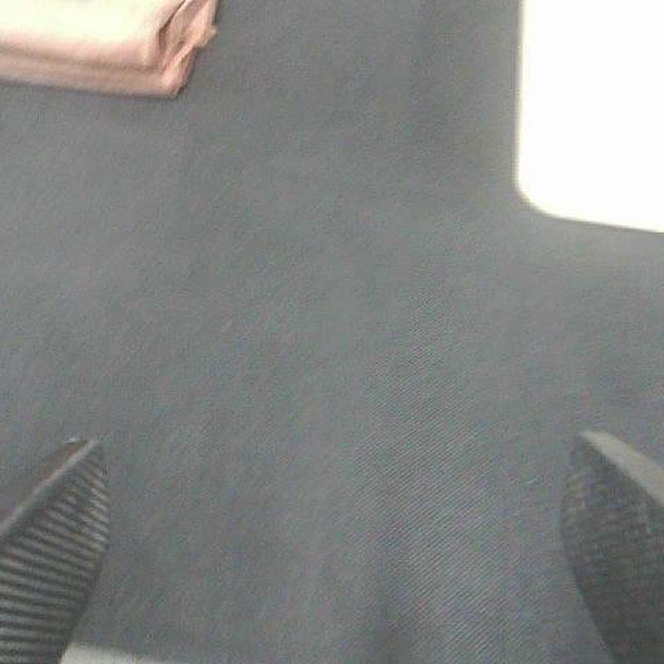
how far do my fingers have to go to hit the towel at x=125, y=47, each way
To get to the towel: 13.3 cm left, 6.9 cm up and 41.2 cm forward.

